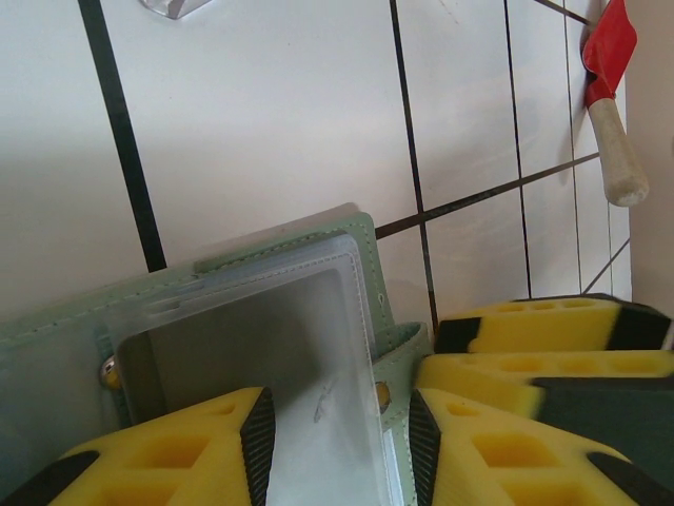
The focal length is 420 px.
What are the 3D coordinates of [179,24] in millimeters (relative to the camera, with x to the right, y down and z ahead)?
(-34, -50, 89)

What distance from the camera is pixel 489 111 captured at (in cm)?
19.6

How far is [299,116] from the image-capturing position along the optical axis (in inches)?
4.48

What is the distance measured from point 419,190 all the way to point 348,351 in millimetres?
68

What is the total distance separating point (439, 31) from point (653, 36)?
41.1cm

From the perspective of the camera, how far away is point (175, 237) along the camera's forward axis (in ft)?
0.295

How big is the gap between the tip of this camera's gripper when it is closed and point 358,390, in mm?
35

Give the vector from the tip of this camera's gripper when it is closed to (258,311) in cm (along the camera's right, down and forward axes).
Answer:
(-2.0, -2.0, 0.9)

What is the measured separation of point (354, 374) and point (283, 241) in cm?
4.7

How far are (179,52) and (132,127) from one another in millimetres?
21

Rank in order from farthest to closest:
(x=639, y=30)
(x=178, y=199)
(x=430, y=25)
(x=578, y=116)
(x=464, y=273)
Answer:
(x=639, y=30) > (x=578, y=116) > (x=464, y=273) > (x=430, y=25) > (x=178, y=199)

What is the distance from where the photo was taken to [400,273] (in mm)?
148

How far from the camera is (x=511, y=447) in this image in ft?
0.232

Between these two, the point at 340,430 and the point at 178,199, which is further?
the point at 340,430

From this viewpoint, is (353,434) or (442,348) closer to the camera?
(353,434)

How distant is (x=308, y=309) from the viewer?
0.113m

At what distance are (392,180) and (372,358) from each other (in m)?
0.060

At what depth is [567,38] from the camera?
0.917 feet

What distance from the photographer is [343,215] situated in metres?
0.127

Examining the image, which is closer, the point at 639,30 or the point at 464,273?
the point at 464,273

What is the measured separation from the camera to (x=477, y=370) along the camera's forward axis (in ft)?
0.348

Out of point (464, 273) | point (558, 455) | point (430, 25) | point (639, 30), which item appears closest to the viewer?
point (558, 455)

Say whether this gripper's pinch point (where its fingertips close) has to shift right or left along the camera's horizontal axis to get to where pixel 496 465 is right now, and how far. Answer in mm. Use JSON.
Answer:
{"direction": "right", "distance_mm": 27}

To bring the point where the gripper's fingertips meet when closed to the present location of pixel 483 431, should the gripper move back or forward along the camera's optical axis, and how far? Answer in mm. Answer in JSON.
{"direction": "back", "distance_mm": 24}

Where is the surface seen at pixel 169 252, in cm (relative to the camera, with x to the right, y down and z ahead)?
(-3.6, -0.1, 8.9)

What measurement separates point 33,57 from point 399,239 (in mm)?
111

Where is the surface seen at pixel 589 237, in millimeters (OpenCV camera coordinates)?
(200, -14, 326)
